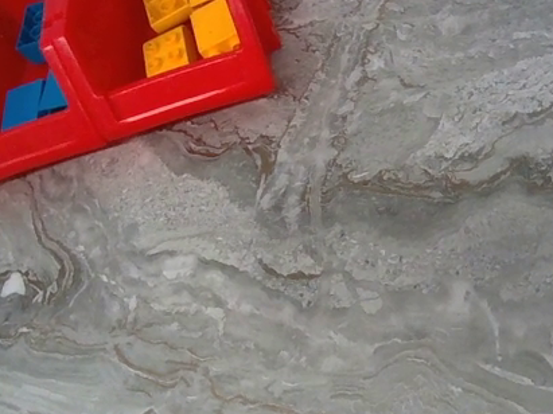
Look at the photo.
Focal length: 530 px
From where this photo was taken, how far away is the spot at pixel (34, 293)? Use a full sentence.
The spot at pixel (34, 293) appears at a camera distance of 14.7 in.
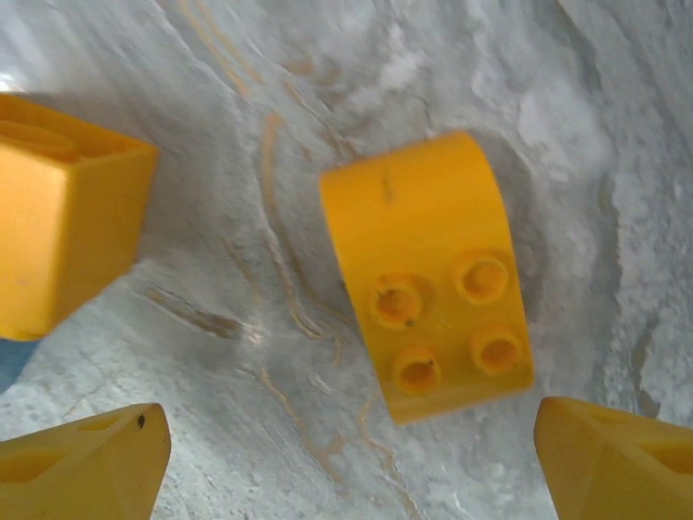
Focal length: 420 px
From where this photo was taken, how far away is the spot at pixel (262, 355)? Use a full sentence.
The spot at pixel (262, 355) appears at a camera distance of 4.2 in.
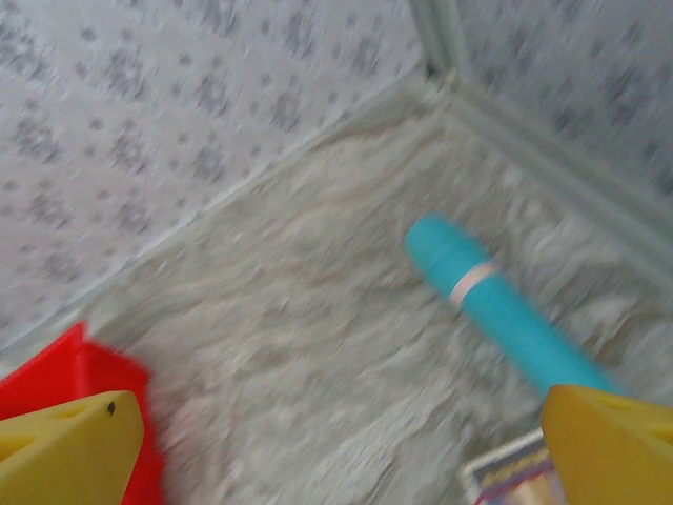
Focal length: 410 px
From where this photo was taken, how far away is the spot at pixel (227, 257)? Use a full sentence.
The spot at pixel (227, 257) appears at a camera distance of 17.6 in.
